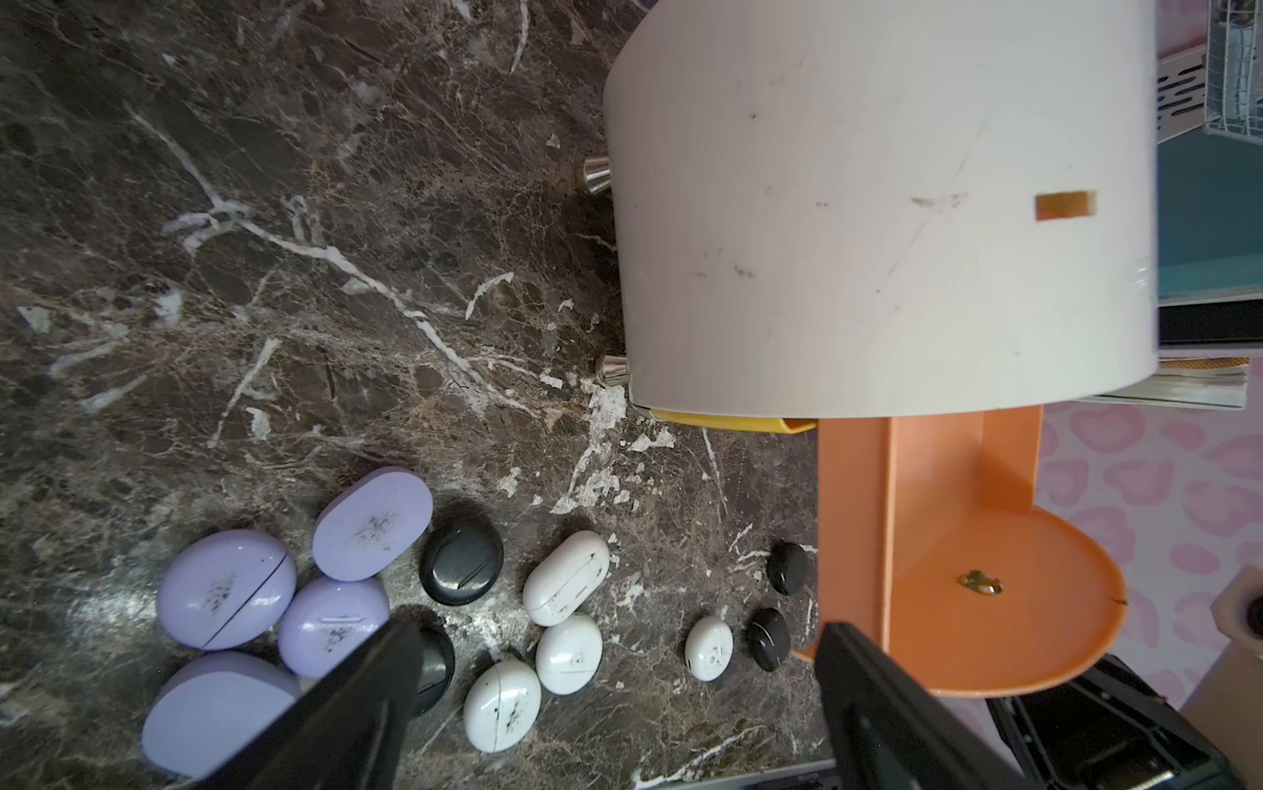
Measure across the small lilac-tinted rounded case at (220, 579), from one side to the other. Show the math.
Physical size ≈ 4.9 cm
Opposite edges: (200, 539), (250, 639)
Apparent size = sqrt((250 - 200)^2 + (639 - 539)^2) = 112 px
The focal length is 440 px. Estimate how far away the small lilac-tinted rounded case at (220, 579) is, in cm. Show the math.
Depth = focal length * physical size / apparent size = 440 * 4.9 / 112 = 19.2 cm
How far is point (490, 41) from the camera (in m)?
0.27
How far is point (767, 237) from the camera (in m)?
0.16
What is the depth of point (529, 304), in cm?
29.4
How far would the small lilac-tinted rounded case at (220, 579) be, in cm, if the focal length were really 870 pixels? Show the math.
Depth = focal length * physical size / apparent size = 870 * 4.9 / 112 = 38.1 cm
